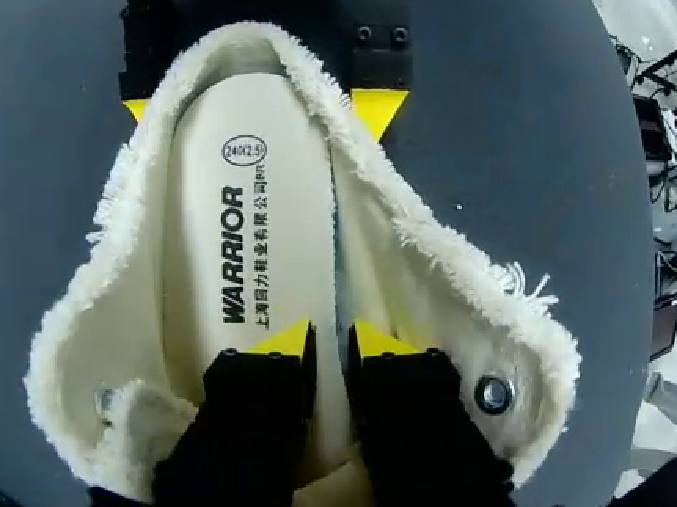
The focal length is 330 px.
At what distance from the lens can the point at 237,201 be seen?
0.11 meters

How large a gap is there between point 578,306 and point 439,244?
0.13 meters

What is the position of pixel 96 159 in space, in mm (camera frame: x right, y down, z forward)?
(-128, -45, 136)

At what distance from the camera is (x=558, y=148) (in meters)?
0.14

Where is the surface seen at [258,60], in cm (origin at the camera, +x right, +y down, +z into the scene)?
(-3.0, -7.0, 10.5)

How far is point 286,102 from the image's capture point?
0.11 metres

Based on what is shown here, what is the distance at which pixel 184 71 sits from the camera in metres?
0.09

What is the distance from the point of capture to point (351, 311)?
0.11 m

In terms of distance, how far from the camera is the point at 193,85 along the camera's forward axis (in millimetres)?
97

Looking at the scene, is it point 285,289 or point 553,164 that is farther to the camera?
point 553,164

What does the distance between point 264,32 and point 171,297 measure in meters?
0.10

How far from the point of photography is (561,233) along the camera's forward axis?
0.478 feet

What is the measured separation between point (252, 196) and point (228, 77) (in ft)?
0.16

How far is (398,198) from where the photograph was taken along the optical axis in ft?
0.30

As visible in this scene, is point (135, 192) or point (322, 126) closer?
point (135, 192)

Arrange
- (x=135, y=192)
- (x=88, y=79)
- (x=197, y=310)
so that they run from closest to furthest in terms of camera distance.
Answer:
(x=135, y=192)
(x=197, y=310)
(x=88, y=79)

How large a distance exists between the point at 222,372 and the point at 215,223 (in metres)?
0.05

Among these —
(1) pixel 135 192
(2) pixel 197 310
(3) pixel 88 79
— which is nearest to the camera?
(1) pixel 135 192

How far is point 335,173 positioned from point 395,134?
0.05m

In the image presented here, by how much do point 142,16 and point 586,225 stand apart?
0.24 metres

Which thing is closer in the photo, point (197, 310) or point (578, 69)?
point (197, 310)

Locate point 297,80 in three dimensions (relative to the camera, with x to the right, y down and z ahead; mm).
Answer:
(-14, -59, 102)

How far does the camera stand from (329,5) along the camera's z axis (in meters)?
0.14
